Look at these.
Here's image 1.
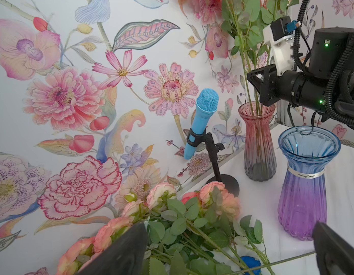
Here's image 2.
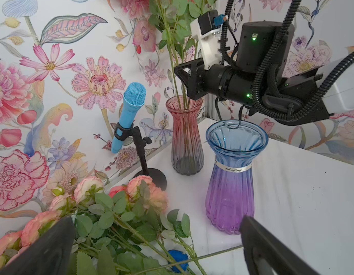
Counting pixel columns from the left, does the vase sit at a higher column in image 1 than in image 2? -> yes
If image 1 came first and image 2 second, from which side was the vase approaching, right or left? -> right
